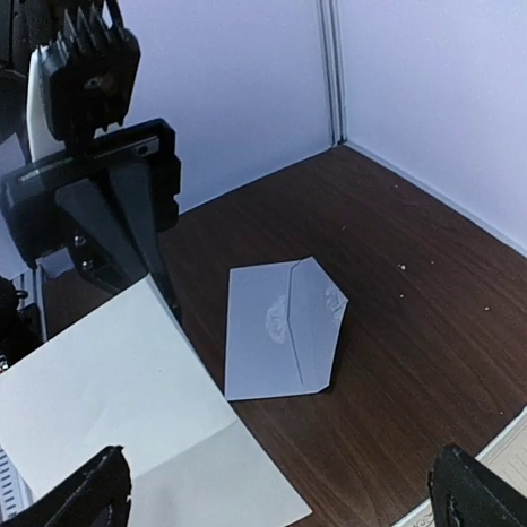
Along where the gripper points, the separation between its tips and the folded cream sheet at (123, 396) is 0.042 m.
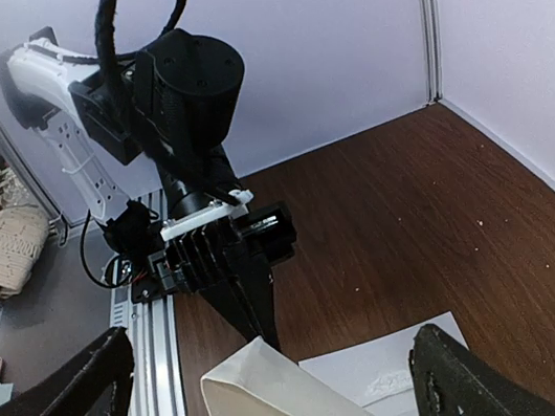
Along where the gripper points, the separation between its tips and the letter at (262, 385) is 0.026 m.
